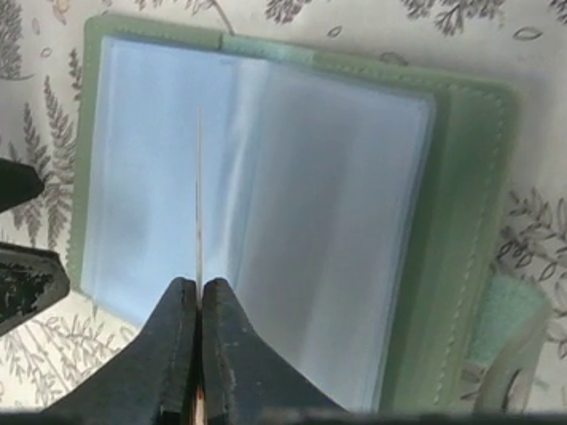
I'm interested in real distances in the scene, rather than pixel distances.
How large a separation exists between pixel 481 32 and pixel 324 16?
0.145ft

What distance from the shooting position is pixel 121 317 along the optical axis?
9.41 inches

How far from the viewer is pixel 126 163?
226mm

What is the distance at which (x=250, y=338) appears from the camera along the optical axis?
10.6 cm

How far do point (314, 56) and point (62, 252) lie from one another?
141mm

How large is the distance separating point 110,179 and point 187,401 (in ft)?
0.517

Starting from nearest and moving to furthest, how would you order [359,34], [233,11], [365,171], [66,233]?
[365,171] < [359,34] < [233,11] < [66,233]

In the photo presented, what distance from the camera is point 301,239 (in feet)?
0.583

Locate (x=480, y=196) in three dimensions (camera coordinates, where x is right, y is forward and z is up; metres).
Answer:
(0.042, 0.156, 0.003)

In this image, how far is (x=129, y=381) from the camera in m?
0.088

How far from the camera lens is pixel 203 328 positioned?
111 mm

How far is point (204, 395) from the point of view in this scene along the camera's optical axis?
0.090 m

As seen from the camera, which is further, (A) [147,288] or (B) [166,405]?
(A) [147,288]

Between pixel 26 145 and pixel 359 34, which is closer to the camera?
pixel 359 34

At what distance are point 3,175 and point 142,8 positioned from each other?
0.089 m

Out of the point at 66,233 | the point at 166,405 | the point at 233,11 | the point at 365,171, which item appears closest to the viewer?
the point at 166,405

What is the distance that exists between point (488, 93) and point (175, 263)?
108mm

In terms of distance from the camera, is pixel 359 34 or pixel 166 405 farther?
pixel 359 34

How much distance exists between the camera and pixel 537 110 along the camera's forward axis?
0.536ft

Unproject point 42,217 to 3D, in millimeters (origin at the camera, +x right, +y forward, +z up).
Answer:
(-100, 276, -2)

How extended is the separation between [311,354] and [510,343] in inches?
1.82

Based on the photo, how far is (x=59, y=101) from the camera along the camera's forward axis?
0.261 metres

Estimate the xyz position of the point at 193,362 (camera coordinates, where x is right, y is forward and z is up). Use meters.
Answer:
(-0.013, 0.098, -0.021)
